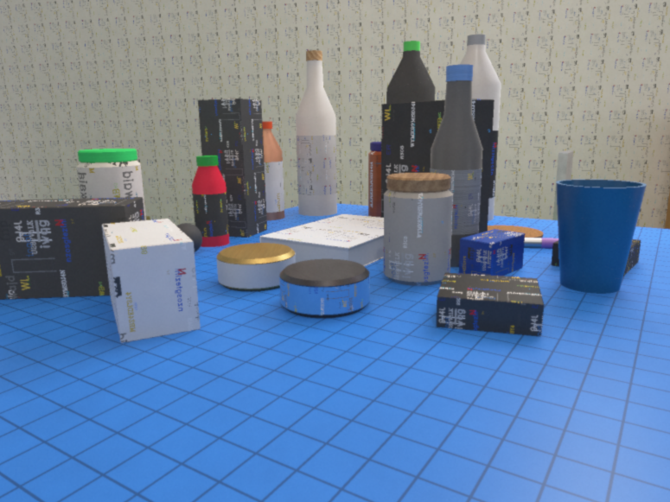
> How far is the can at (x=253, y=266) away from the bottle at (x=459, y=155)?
26.3 cm
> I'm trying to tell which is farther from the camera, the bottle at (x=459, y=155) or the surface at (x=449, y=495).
the bottle at (x=459, y=155)
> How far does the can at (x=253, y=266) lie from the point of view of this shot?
53.2 cm
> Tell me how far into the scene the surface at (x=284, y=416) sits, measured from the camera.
30.7 cm
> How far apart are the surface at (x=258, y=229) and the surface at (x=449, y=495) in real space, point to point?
64.0 cm
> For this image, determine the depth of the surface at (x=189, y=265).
42.8 cm
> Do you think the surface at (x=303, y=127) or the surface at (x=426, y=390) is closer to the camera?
the surface at (x=426, y=390)
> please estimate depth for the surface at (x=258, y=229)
83.8 cm
